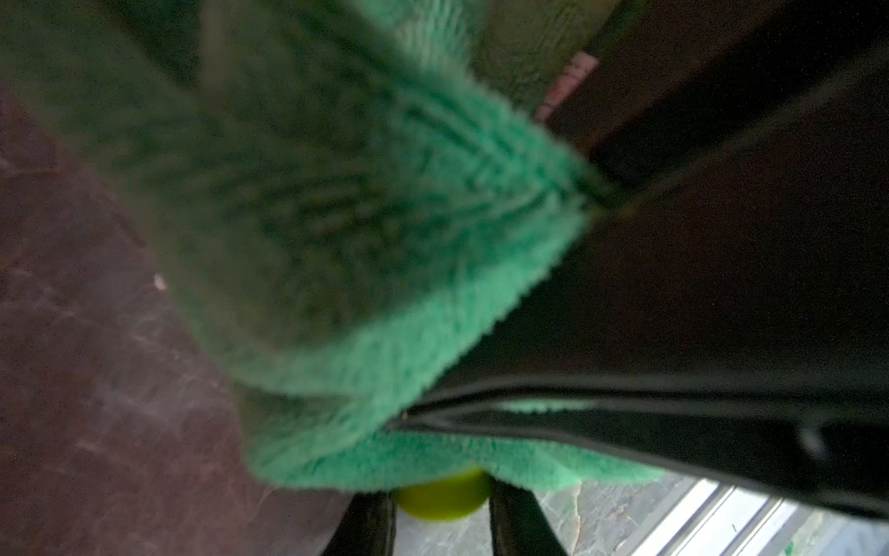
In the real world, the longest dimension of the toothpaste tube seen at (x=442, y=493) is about 2.1 centimetres.
